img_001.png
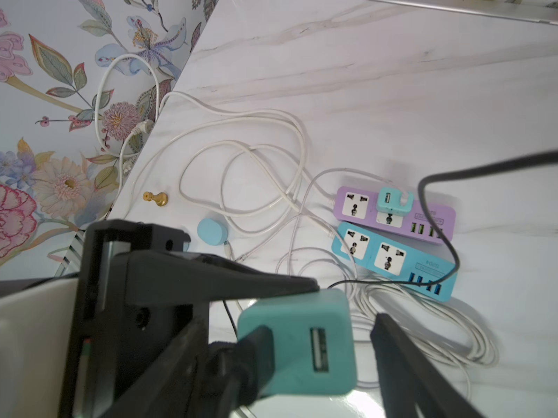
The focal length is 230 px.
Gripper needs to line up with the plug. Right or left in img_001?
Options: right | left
right
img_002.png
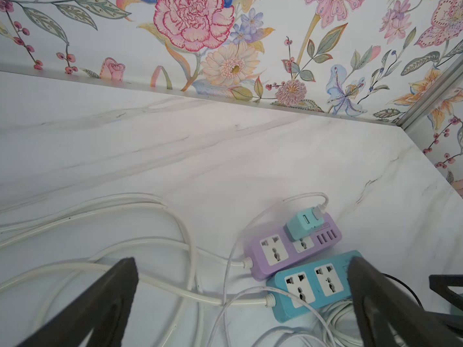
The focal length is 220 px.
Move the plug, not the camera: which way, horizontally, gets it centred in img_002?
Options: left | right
left
